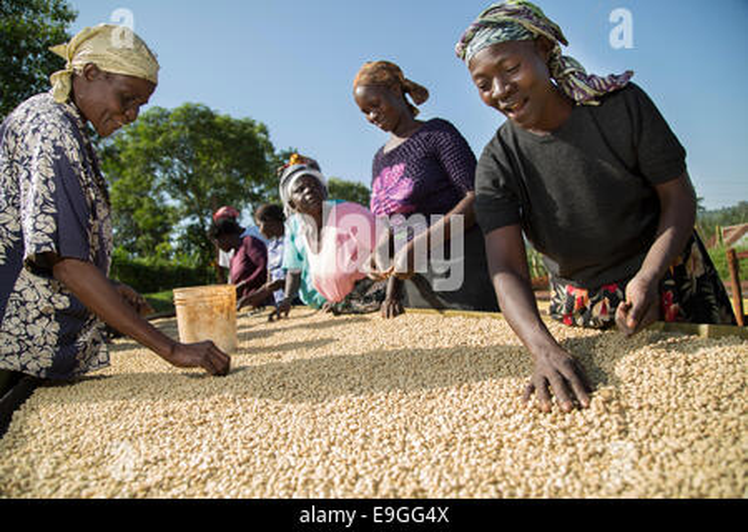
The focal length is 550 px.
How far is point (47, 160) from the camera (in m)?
1.265
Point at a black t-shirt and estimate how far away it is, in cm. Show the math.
Location: (584, 187)
Opposite edges: (482, 230), (679, 143)
Apparent span = sqrt((679 - 482)^2 + (230 - 143)^2) = 215 px
Actual span ≈ 48.2 cm
Depth = focal length * actual span / apparent span = 550 * 48.2 / 215 = 123.3 cm
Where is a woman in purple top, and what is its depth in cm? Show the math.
Location: (424, 192)
Opposite edges: (384, 62), (457, 308)
Apparent span = sqrt((457 - 384)^2 + (308 - 62)^2) = 257 px
Actual span ≈ 86.4 cm
Depth = focal length * actual span / apparent span = 550 * 86.4 / 257 = 184.9 cm
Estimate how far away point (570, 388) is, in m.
1.034
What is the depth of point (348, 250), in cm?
227.7
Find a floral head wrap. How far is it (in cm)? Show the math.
Location: (103, 55)
Opposite edges: (50, 77), (148, 49)
Apparent span = sqrt((148 - 50)^2 + (77 - 49)^2) = 102 px
Actual span ≈ 25.4 cm
Depth = focal length * actual span / apparent span = 550 * 25.4 / 102 = 137.0 cm
